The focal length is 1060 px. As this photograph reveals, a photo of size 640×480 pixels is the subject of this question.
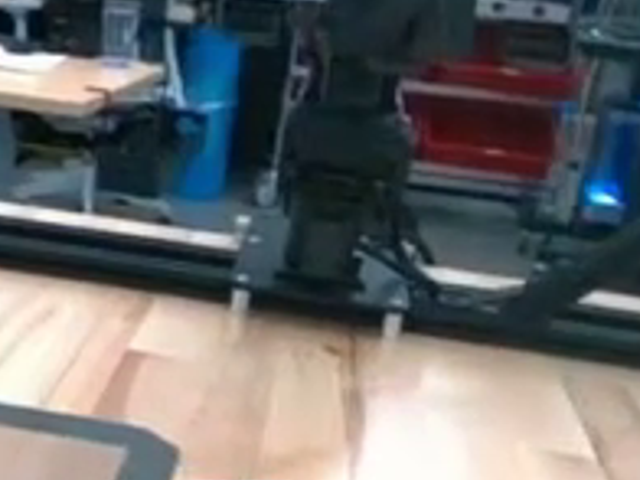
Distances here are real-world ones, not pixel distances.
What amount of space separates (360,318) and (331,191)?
92 mm

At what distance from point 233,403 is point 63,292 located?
19.6cm

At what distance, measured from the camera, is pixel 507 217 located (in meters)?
4.600

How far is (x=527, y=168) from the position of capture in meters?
4.625

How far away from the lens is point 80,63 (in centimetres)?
238.9

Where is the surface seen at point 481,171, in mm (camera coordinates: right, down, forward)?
(645, -271, 4618)

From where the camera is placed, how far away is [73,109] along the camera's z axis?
1.971 meters

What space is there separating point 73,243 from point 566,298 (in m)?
0.366

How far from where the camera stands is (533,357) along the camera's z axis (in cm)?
76.7

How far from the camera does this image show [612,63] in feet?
13.476

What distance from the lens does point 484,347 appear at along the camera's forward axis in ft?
2.530

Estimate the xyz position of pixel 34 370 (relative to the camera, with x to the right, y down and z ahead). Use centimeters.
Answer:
(-16.6, 7.5, 59.6)

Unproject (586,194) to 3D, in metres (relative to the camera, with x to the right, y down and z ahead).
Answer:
(0.941, -0.152, 4.089)

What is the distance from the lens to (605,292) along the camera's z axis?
85.4cm

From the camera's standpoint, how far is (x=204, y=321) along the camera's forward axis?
2.362 ft
